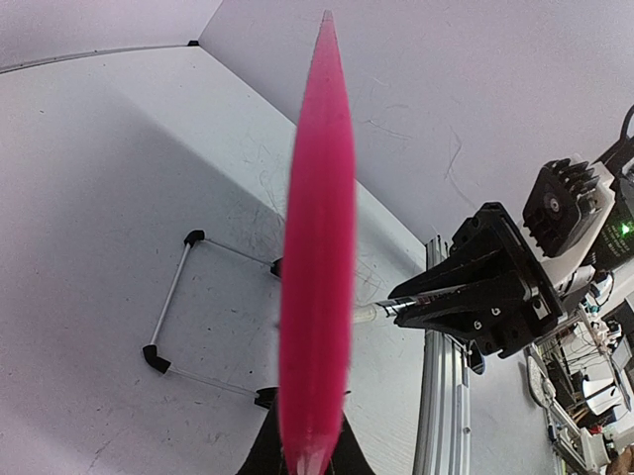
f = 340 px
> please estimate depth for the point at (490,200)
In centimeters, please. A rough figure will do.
About 68 centimeters
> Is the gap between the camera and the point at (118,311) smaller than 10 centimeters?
No
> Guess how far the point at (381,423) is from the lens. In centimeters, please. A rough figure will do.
About 34 centimeters
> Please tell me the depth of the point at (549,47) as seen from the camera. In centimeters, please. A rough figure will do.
About 50 centimeters
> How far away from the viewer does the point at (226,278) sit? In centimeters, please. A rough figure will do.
About 34 centimeters
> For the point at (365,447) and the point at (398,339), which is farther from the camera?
The point at (398,339)
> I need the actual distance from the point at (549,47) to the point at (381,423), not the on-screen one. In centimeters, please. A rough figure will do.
About 74 centimeters
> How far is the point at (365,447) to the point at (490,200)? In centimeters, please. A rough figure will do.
About 59 centimeters
